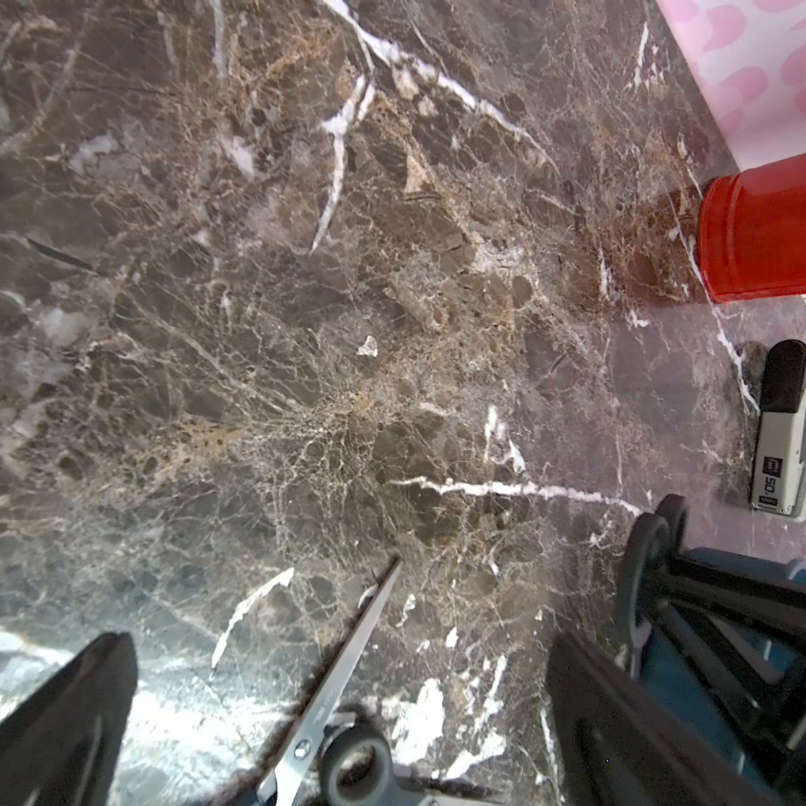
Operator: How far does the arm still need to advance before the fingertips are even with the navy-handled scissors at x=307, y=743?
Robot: 43 mm.
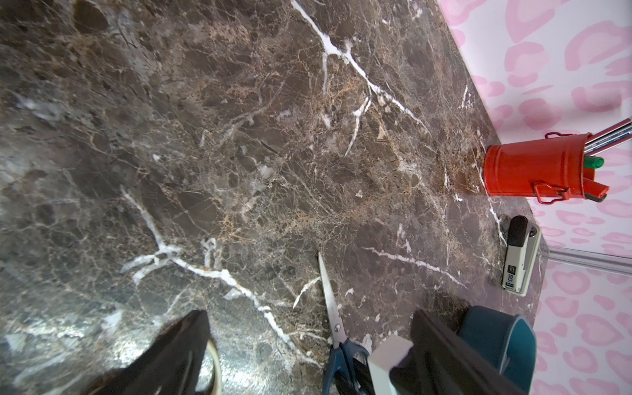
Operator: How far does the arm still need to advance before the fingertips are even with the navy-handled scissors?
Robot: 65 mm.
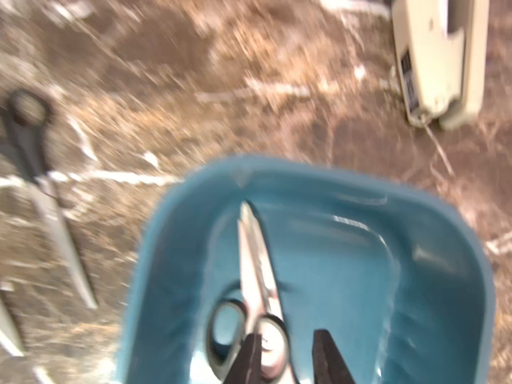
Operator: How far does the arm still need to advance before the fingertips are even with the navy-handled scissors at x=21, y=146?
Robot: 106 mm.
